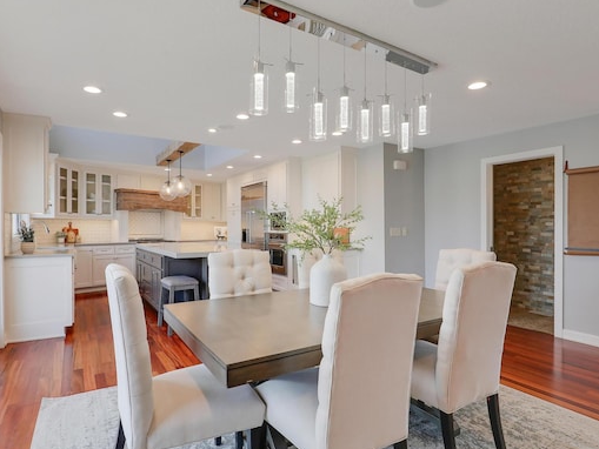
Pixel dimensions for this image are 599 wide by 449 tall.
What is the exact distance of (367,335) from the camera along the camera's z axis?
125 centimetres

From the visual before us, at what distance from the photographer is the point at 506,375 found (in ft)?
9.70

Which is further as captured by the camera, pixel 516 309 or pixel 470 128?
pixel 516 309

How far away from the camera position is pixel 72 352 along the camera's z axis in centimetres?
322

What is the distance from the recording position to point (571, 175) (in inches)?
153

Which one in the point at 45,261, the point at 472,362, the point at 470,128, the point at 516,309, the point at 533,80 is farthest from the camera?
the point at 516,309

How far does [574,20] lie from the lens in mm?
2024

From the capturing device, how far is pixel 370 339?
4.14 feet

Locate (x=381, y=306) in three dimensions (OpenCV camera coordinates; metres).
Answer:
(0.29, 0.29, 1.27)

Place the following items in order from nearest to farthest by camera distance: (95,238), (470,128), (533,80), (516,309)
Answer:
1. (533,80)
2. (470,128)
3. (516,309)
4. (95,238)

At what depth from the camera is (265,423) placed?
157cm

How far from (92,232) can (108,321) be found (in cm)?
298

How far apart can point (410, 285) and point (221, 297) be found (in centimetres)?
139

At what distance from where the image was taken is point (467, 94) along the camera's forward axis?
3120mm

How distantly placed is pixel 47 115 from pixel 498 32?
13.0 ft

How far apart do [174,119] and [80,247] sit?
150 inches

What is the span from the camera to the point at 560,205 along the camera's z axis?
13.1 ft

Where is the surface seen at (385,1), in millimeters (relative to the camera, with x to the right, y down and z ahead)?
(420, -1106, 1802)

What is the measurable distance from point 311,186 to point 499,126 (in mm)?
2604

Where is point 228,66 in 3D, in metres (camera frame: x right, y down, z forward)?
(-0.50, -1.11, 2.48)

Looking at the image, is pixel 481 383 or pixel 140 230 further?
pixel 140 230

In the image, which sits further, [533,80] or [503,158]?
[503,158]

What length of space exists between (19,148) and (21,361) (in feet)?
6.81
